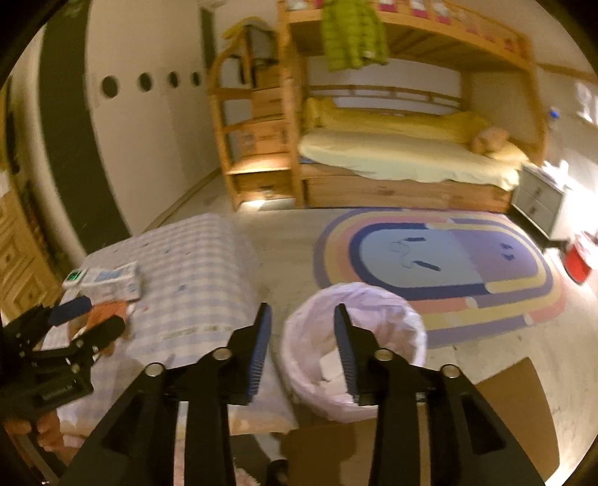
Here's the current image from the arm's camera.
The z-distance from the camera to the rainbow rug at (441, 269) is 0.862 meters.
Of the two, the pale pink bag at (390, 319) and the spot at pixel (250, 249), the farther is the spot at pixel (250, 249).
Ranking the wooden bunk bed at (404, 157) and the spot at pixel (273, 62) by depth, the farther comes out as the spot at pixel (273, 62).
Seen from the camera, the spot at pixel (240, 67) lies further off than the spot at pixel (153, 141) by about 0.459 meters.
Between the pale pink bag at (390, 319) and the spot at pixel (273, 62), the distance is 2.301 meters.
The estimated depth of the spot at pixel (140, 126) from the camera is 1.112 meters.
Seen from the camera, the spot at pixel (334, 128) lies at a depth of 1.772 meters.
